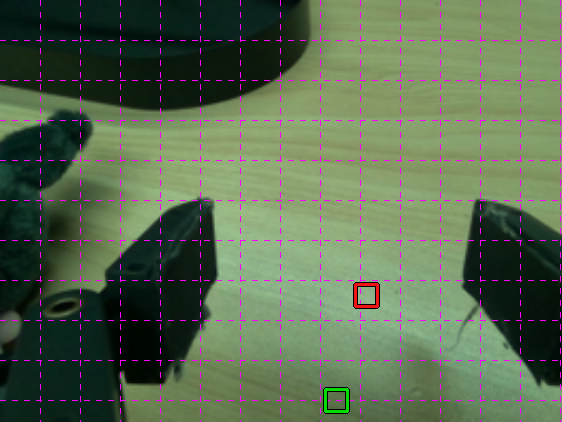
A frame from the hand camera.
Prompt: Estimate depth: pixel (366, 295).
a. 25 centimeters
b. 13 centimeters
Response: b

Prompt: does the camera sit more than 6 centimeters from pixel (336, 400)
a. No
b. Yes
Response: b

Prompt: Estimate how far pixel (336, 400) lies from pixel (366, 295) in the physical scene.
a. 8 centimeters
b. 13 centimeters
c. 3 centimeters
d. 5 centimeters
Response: c

